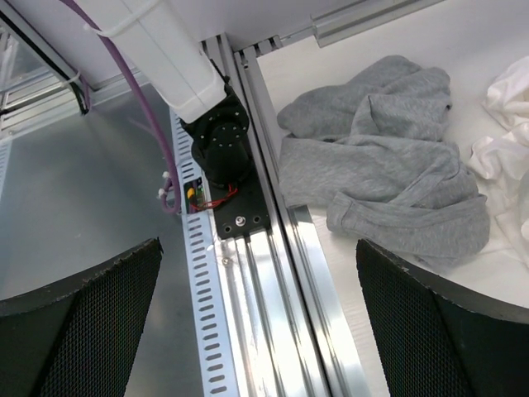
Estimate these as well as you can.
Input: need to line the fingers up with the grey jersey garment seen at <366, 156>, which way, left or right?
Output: Right.
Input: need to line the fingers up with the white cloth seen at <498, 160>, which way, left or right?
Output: Right.
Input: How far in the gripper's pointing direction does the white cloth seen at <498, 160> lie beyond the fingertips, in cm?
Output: 17.3 cm.
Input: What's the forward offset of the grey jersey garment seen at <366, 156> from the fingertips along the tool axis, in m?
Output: 0.185 m.
